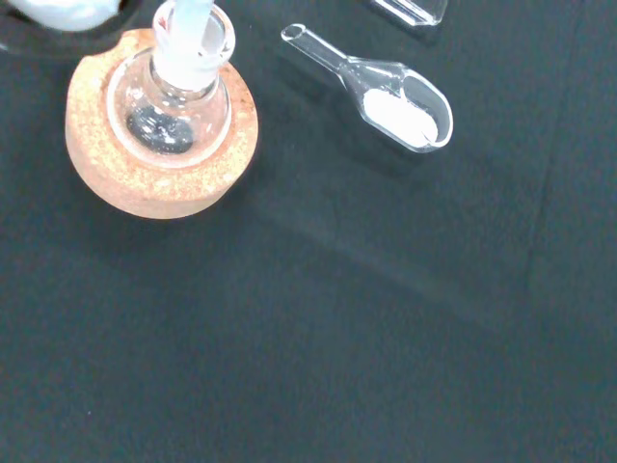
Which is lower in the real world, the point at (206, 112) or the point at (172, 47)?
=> The point at (206, 112).
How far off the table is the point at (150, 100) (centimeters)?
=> 4 cm.
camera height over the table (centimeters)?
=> 26 cm.
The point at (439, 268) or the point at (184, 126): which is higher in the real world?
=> The point at (184, 126).
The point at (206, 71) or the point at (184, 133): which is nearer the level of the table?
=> The point at (184, 133).
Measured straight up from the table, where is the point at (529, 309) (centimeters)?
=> 0 cm.
